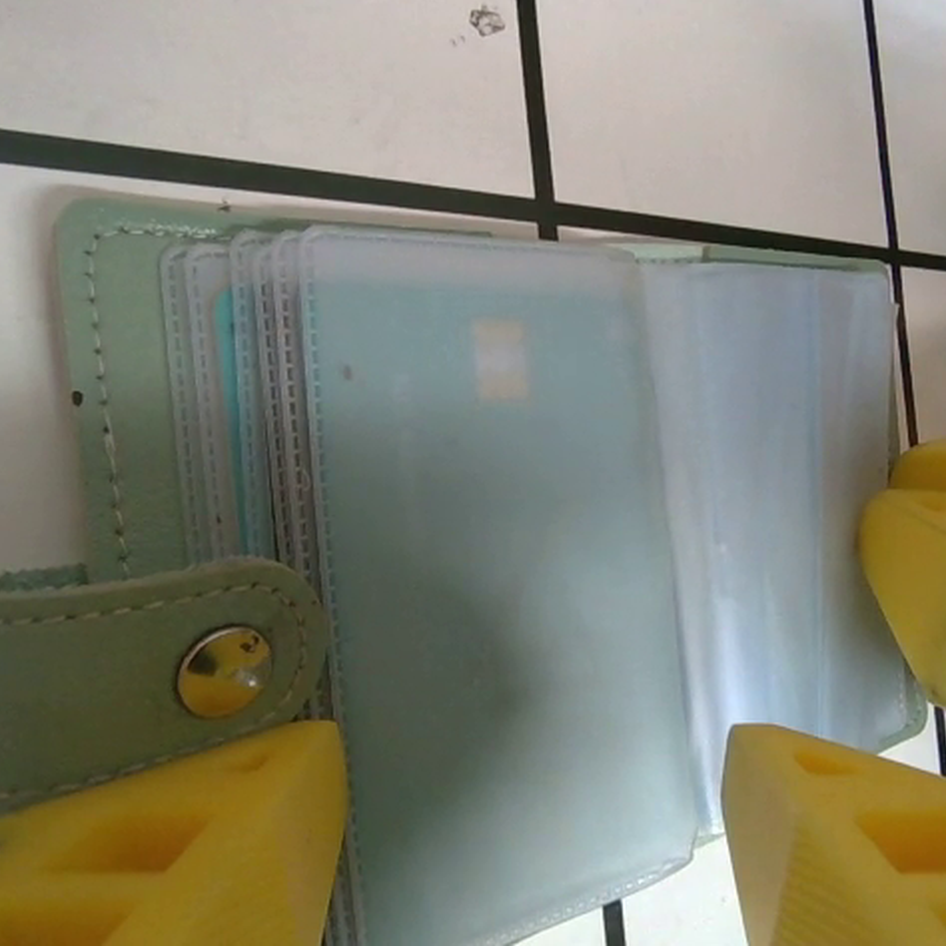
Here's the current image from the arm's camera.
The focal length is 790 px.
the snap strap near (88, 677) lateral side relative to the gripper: Left.
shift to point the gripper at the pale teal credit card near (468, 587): Left: 1 cm, then up: 1 cm.
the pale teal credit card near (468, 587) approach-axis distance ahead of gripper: 2 cm.
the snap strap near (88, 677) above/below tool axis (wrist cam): Up: 2 cm.
